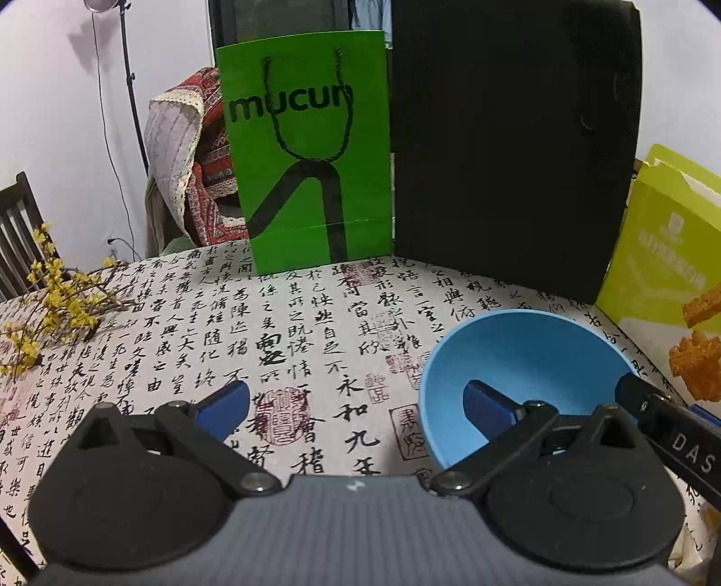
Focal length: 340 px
Where in the image can you see the tabletop?
Answer: (316, 325)
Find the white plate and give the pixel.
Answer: I don't see the white plate anywhere in the frame.
Can you measure point (353, 259) to point (469, 82)? Roughly is fine.
Answer: 0.25 m
Point to a single bowl, then give the depth in meters.
Answer: (518, 361), 0.23 m
